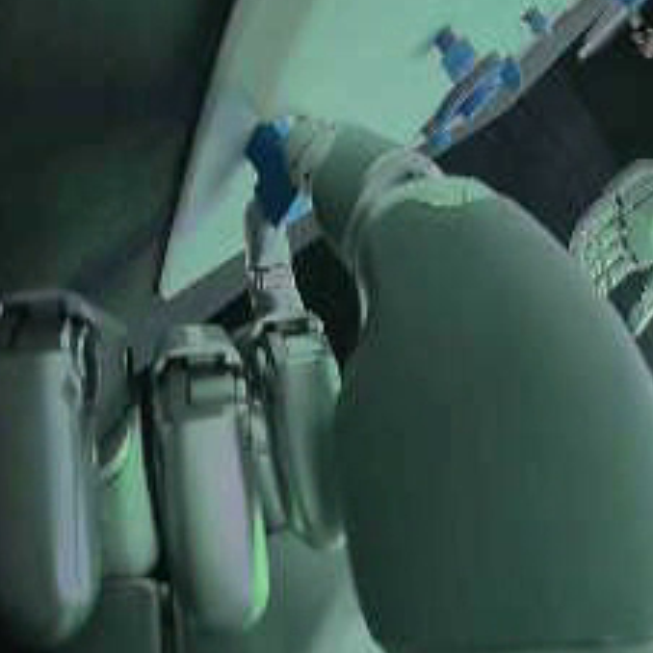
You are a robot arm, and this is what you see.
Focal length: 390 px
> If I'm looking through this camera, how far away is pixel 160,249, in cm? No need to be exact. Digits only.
15
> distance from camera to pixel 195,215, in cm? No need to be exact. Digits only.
14
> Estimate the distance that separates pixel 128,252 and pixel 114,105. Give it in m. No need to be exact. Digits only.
0.06
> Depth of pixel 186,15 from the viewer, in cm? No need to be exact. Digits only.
7
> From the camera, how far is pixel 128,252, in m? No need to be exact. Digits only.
0.13
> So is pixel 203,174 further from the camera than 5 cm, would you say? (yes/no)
yes
